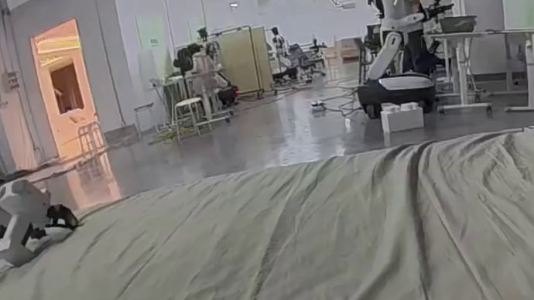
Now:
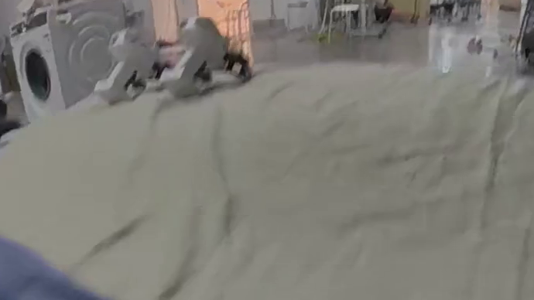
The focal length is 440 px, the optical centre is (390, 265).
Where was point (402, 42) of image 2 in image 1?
[252, 120]
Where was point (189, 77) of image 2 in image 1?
[18, 244]
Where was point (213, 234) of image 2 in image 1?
out of view
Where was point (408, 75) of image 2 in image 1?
[216, 188]
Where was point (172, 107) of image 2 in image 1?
[6, 280]
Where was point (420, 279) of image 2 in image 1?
out of view
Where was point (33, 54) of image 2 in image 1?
out of view
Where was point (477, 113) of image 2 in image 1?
[259, 226]
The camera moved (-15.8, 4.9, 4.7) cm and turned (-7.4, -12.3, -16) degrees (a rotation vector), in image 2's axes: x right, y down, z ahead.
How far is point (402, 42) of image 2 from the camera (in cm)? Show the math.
Same point in image 1: (252, 120)
Lens distortion: too large to triangulate
Estimated depth ≈ 482.3 cm
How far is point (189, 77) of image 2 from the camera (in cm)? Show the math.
Same point in image 1: (18, 244)
Lens distortion: too large to triangulate
Estimated depth ≈ 81.9 cm
